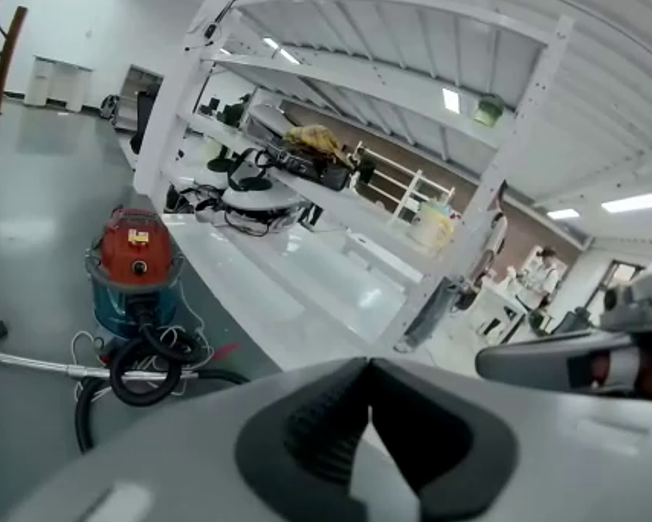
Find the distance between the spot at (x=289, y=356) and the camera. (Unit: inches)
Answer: 46.0in
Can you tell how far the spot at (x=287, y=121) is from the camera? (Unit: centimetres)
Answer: 121.9cm
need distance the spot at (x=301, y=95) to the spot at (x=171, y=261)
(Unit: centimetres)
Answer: 129.5cm
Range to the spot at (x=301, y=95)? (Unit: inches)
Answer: 52.0in
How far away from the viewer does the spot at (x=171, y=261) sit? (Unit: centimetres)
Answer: 72.5cm
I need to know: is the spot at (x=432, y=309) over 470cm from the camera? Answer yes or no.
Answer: No
